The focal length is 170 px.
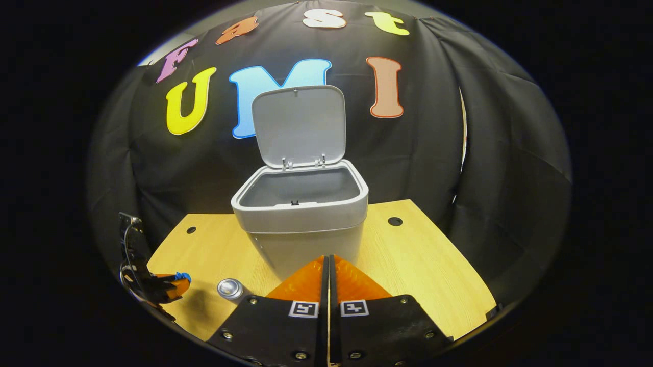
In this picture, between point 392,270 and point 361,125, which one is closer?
point 392,270

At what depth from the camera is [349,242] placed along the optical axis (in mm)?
239

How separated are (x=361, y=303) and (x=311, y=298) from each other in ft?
0.097

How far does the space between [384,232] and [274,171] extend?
388mm

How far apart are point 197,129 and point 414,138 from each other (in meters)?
0.844

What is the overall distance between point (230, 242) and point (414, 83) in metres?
0.968

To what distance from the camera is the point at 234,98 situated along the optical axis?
39.6cm

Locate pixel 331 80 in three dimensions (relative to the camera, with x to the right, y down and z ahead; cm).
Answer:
(1.4, -39.9, 42.0)

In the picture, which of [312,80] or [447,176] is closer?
[312,80]

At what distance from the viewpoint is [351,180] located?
295 millimetres

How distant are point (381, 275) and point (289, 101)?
0.485 meters

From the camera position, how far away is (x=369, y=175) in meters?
0.616

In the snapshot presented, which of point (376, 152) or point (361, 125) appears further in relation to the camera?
point (376, 152)

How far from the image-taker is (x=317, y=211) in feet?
0.647

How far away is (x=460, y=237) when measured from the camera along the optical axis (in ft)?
1.737

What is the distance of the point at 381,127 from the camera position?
1.731ft

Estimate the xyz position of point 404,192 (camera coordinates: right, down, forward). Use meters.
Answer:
(0.344, 0.020, 0.676)

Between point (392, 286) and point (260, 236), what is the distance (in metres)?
0.316

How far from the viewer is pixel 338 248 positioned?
24.3cm

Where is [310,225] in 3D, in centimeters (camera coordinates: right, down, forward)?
(-2.2, 5.4, 20.7)

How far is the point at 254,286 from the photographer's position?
0.323m

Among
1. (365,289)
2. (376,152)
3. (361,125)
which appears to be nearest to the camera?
(365,289)

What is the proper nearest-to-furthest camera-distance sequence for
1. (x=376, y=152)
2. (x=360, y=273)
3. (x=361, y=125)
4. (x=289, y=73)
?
1. (x=360, y=273)
2. (x=289, y=73)
3. (x=361, y=125)
4. (x=376, y=152)
